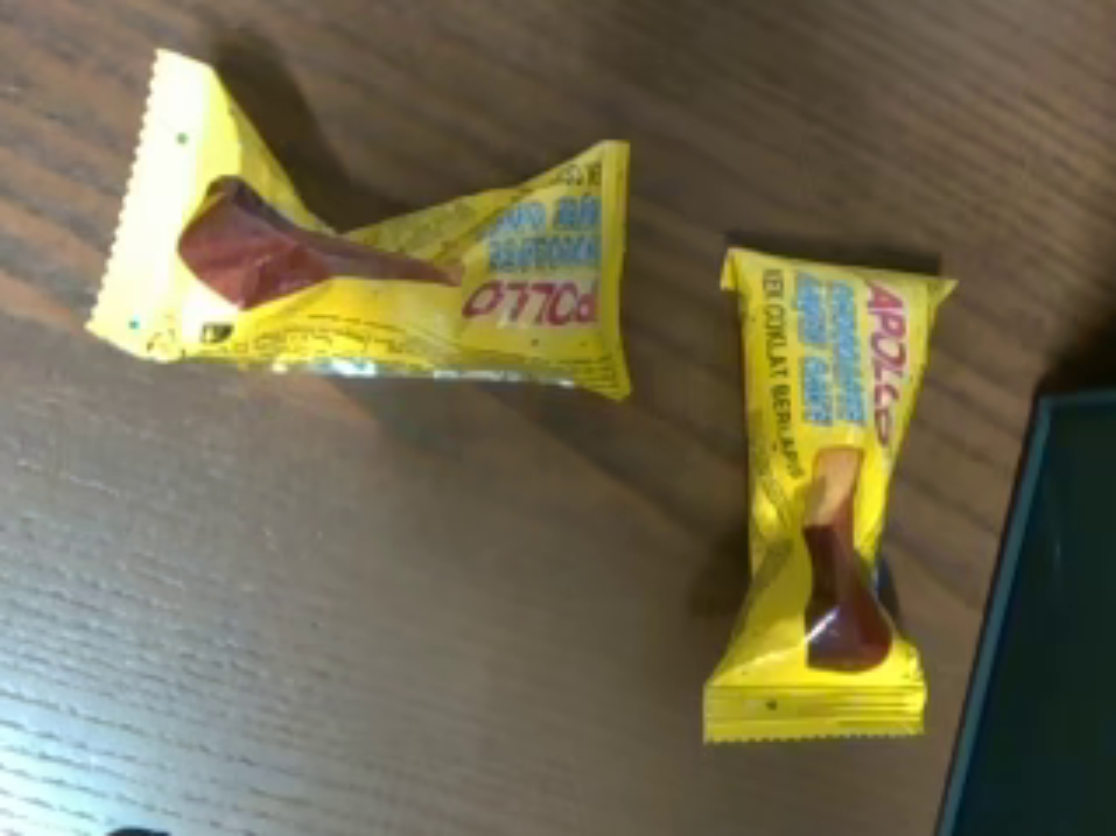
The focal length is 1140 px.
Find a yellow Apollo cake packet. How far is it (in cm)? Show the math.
Pixel: (460, 292)
Endpoints: (128, 199), (618, 296)
Span in the image = √((618 − 128)² + (296 − 199)²) = 500 px
Real span ≈ 9.5 cm
Distance from the camera = focal length × real span / span in the image = 1140 × 9.5 / 500 = 21.7 cm
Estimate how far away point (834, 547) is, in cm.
23.7
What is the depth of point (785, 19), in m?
0.264
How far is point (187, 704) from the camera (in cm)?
23.3
